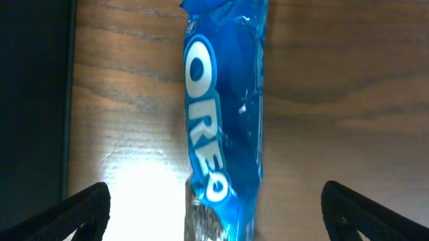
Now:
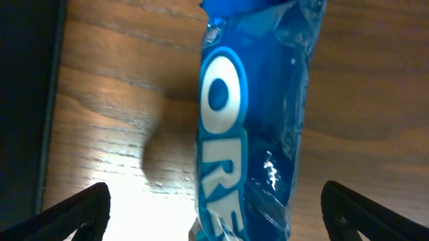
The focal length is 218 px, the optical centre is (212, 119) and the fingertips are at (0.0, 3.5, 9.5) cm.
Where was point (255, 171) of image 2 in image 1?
[227, 123]
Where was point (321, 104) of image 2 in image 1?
[284, 77]
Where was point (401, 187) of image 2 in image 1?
[355, 140]
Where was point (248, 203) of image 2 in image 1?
[225, 148]
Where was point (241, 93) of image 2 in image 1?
[212, 65]
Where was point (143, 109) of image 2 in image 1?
[143, 92]
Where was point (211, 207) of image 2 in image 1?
[198, 152]
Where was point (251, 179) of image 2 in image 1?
[226, 129]
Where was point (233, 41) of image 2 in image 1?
[204, 29]
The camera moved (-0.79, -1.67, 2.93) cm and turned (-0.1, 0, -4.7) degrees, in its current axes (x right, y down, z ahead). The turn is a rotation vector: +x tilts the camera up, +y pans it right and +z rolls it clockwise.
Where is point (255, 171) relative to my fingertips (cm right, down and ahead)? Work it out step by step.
In image 1: (227, 123)
Lens distortion: small
Corrected for the turn = (227, 123) rotated by (0.1, 0, 4.7) degrees = (227, 124)
Parallax in y = 124 − 171 = -47 px
Pixels from centre = 124 − 119 = 5 px
Depth = (focal length × move down − pixels from centre × move ahead) / parallax = (218 × (-1.67) − 5 × 2.93) / (-47) = (-364.06 − 14.65) / (-47) = -378.71 / (-47) = 8.1 cm
Right of the camera = (x − centre x) × depth / focal length = (255 − 212) × 8.1 / 218 = 1.6 cm
Down from the camera = (y − centre y) × depth / focal length = (171 − 119) × 8.1 / 218 = 1.9 cm
From the fingertips = (right, down, depth) − fingertips = (1.6, 1.9, 8.1) − (0.0, 3.5, 9.5) = (1.6, -1.6, -1.4) cm
Between the fingers? no
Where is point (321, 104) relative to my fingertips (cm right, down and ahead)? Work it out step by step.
In image 1: (284, 77)
Lens distortion: small
Corrected for the turn = (284, 77) rotated by (0.1, 0, 4.7) degrees = (287, 83)
Parallax in x = 287 − 321 = -34 px
Pixels from centre = 287 − 212 = 75 px
Depth = (focal length × move right − pixels from centre × move ahead) / parallax = (218 × (-0.79) − 75 × 2.93) / (-34) = (-172.22 − 219.75) / (-34) = -391.97 / (-34) = 11.5 cm
Right of the camera = (x − centre x) × depth / focal length = (321 − 212) × 11.5 / 218 = 5.8 cm
Down from the camera = (y − centre y) × depth / focal length = (104 − 119) × 11.5 / 218 = -0.8 cm
From the fingertips = (right, down, depth) − fingertips = (5.8, -0.8, 11.5) − (0.0, 3.5, 9.5) = (5.8, -4.3, 2.0) cm
Between the fingers? no
